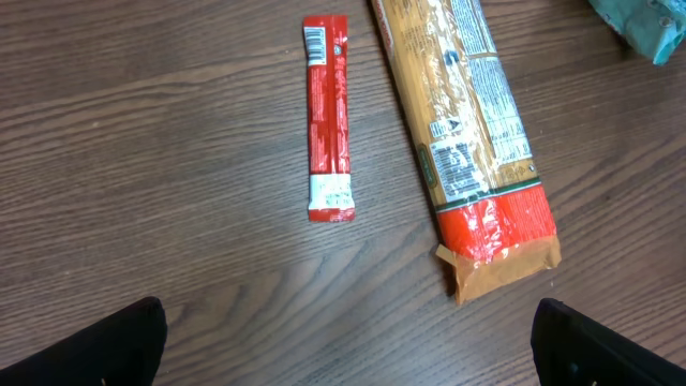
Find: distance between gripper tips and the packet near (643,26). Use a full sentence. The distance from the fingertips to the packet near (643,26) is 35 cm.
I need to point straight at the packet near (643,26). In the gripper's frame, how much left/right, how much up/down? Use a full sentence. To line the gripper up with the packet near (643,26) in its own frame, it should move 24 cm to the right and 7 cm up.
